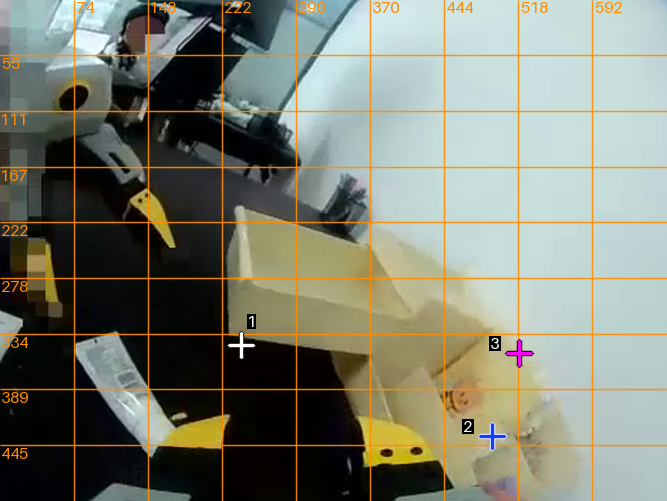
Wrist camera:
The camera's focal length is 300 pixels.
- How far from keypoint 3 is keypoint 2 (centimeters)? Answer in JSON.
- {"value_cm": 9}
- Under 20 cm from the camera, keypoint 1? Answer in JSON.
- {"value": false}
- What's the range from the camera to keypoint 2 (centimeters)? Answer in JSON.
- {"value_cm": 24}
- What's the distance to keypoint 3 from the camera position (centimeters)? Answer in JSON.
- {"value_cm": 27}
